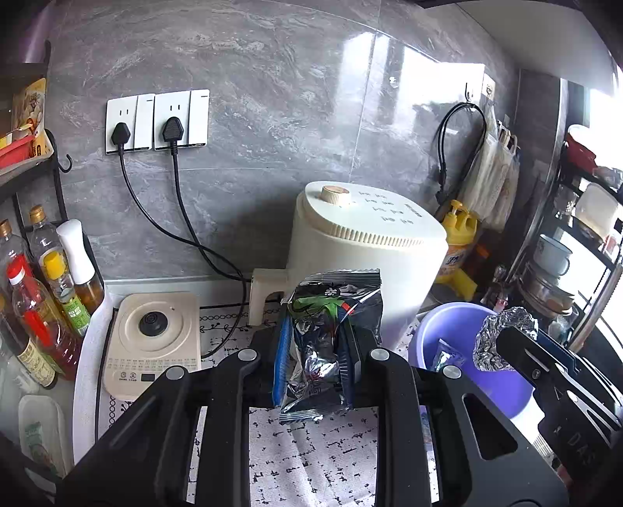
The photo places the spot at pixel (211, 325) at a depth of 40.1 centimetres.
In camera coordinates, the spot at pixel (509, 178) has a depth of 48.6 centimetres.
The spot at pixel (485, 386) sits 25.4 centimetres from the camera.
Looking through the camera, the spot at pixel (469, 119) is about 44.4 centimetres away.
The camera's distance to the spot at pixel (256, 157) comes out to 36.0 centimetres.
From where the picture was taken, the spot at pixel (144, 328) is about 31.7 centimetres away.
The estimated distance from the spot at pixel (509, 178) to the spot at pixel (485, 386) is 56.0 centimetres.
